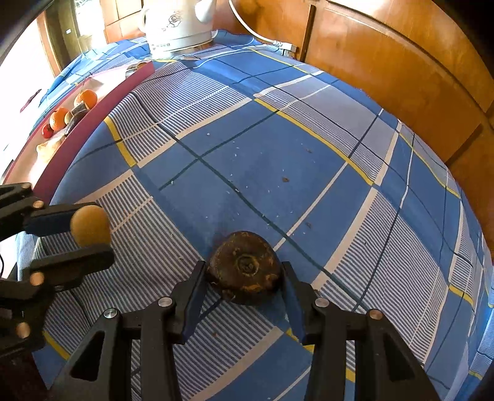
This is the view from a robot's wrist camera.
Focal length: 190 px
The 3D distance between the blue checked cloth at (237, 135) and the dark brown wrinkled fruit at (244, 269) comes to 0.125 m.
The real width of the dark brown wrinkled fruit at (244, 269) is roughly 0.041 m.
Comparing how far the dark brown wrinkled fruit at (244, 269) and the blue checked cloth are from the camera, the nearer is the dark brown wrinkled fruit.
